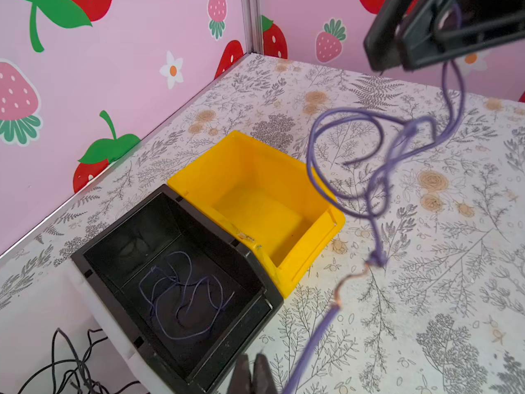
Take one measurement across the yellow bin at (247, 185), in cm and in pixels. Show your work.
Physical size ≈ 18.0 cm
Opposite edges: (209, 149), (318, 254)
Apparent size = √((318 - 209)² + (254 - 149)²) = 151 px
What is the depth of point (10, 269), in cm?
38.0
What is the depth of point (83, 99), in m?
0.421
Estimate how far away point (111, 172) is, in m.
0.474
